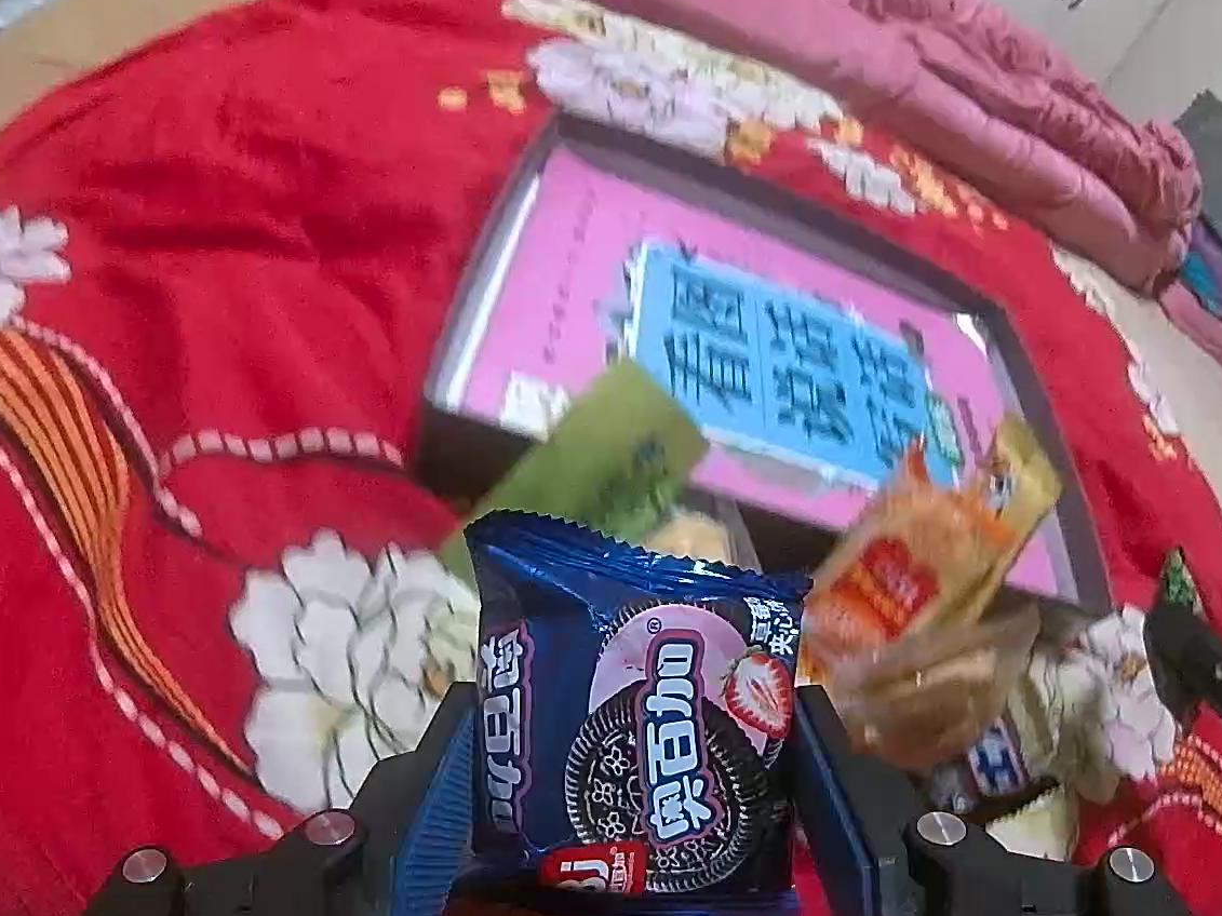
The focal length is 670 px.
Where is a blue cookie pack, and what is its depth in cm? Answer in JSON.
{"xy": [635, 681], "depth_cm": 10.4}
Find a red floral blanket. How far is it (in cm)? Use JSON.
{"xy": [107, 398], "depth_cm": 15.9}
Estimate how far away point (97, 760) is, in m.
0.114
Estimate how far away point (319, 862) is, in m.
0.067
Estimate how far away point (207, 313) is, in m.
0.187
